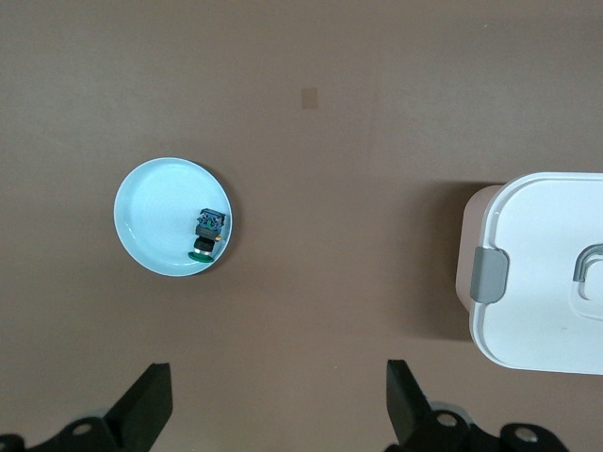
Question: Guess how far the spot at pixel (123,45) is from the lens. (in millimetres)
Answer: 535

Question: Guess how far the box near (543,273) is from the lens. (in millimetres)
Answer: 416

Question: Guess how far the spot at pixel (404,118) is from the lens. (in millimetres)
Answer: 535

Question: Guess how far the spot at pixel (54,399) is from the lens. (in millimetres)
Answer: 649

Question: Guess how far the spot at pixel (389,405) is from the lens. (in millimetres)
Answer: 144

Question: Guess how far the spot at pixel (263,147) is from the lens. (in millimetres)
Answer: 552

